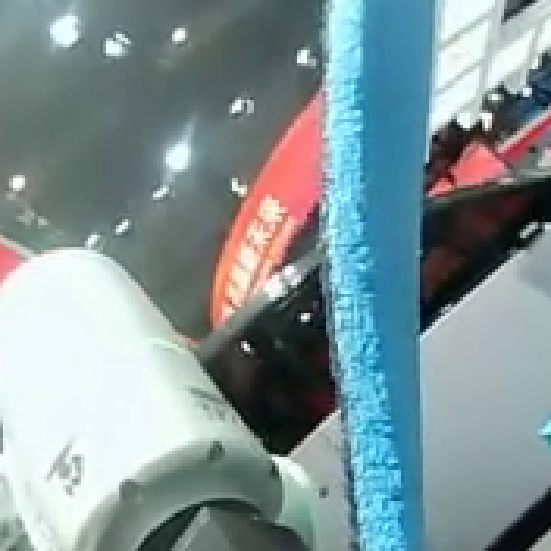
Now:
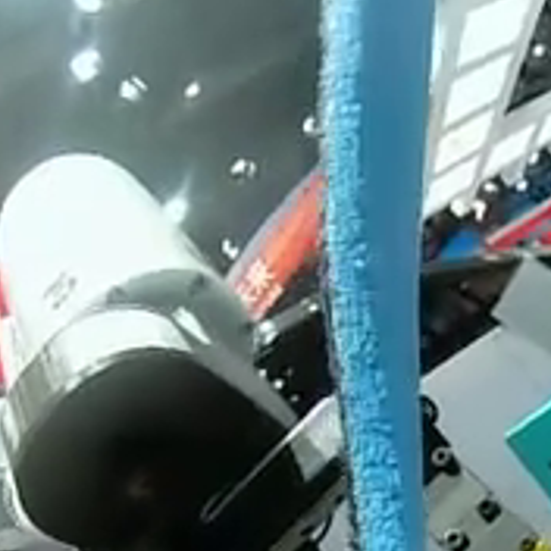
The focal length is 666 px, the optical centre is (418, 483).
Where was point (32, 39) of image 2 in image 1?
[7, 12]
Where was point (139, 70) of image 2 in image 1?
[121, 26]
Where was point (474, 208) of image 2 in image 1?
[480, 119]
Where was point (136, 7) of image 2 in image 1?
out of view
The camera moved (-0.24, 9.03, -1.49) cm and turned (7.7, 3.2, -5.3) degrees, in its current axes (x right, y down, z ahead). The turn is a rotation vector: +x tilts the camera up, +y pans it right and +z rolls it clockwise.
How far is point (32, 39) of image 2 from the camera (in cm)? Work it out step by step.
Match in image 1: (7, 12)
Lens distortion: too large to triangulate
Depth by eye ≈ 374.4 cm
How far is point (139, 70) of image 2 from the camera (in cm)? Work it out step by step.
Match in image 1: (121, 26)
Lens distortion: too large to triangulate
Depth by eye ≈ 456.0 cm
